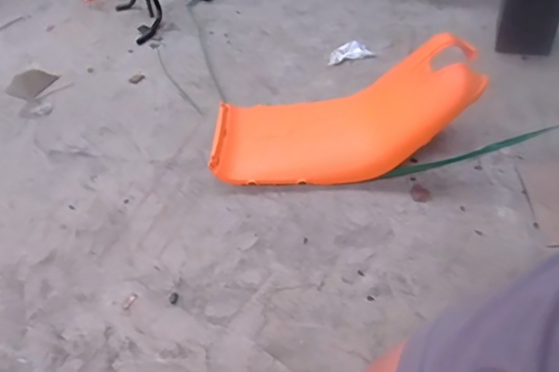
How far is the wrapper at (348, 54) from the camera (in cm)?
166.5
